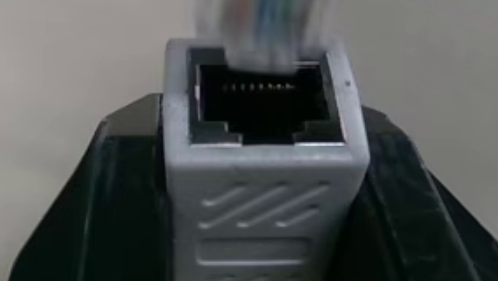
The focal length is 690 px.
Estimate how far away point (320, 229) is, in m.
0.07
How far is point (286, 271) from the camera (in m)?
0.08
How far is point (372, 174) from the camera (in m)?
0.07
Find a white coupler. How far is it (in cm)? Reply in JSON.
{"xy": [260, 211], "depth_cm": 7.3}
